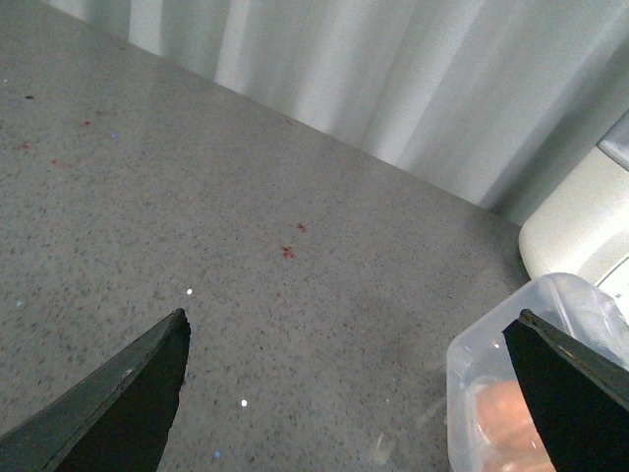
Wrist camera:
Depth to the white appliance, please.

~16.0 in

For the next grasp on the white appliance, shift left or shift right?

right

